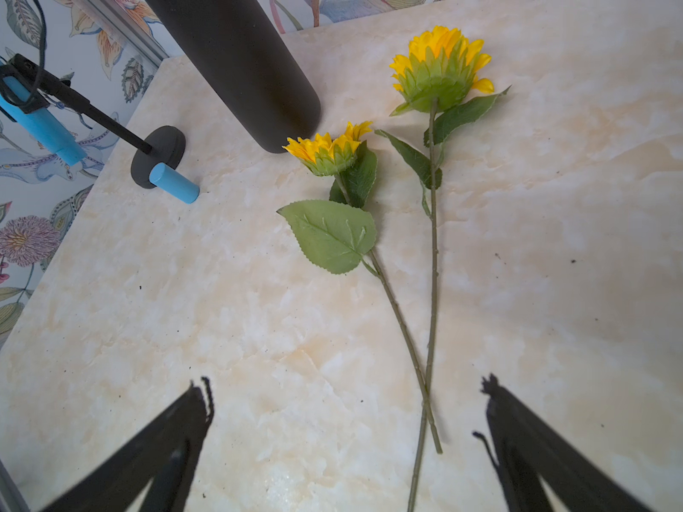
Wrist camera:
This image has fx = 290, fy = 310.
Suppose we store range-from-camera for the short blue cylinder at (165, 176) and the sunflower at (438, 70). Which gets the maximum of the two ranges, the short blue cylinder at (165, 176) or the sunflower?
The short blue cylinder.
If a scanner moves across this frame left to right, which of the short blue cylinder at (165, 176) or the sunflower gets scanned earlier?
The short blue cylinder.
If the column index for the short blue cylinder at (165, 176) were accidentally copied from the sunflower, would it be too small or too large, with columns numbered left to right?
Too large.
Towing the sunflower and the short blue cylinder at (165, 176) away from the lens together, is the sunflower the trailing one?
Yes.
